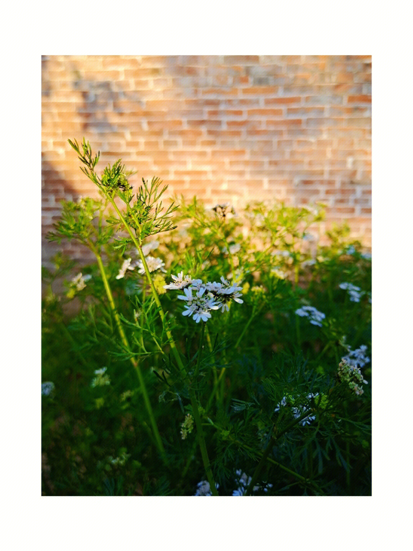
Operator: ok so the white flower cluster at (204, 295) and the slender branching stem at (132, 359), which one is further away from the camera in this shot
Robot: slender branching stem
Operator: Length of the white flower cluster at (204, 295)? Use cm.
Robot: 4
Operator: Could you estimate how far the thick green stalk at (175, 354) is from the camera? Use cm.
Robot: 28
